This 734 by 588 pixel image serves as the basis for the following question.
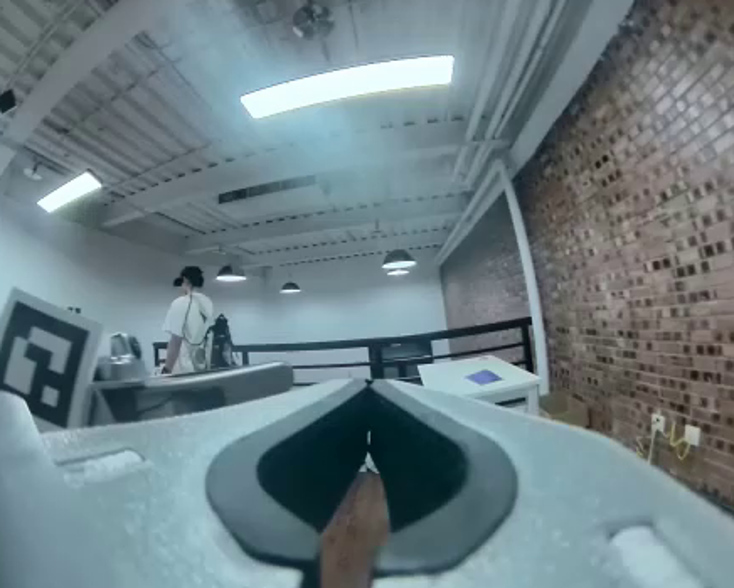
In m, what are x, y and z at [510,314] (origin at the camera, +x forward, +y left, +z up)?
(2.845, -1.714, -0.283)

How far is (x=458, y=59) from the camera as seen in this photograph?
1367 millimetres

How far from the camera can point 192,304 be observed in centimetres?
178.2

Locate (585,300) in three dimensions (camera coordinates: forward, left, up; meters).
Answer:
(1.493, -1.535, -0.103)

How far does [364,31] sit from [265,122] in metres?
1.222

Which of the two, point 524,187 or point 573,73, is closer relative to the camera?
point 573,73

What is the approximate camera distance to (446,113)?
1988 mm

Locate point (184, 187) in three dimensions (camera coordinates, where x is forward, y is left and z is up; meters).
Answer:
(2.465, 2.180, 1.177)

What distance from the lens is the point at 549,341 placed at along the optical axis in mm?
2038

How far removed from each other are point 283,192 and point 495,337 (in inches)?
134.44

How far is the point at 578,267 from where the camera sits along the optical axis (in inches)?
59.56

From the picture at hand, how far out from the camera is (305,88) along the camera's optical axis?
3.409 ft

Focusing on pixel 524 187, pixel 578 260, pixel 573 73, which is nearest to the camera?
pixel 573 73

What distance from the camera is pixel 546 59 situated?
3.959 feet

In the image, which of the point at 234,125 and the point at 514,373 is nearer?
the point at 514,373

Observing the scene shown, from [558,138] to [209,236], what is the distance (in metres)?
5.360

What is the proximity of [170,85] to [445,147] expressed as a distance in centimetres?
245.5

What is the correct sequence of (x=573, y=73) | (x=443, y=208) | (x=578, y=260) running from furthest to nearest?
1. (x=443, y=208)
2. (x=578, y=260)
3. (x=573, y=73)

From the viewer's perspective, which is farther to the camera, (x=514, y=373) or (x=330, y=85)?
(x=514, y=373)

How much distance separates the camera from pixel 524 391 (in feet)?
3.939

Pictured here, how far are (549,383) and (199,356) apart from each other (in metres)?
2.987

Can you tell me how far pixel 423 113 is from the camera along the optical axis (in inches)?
77.94

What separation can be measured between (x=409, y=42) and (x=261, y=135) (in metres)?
1.606
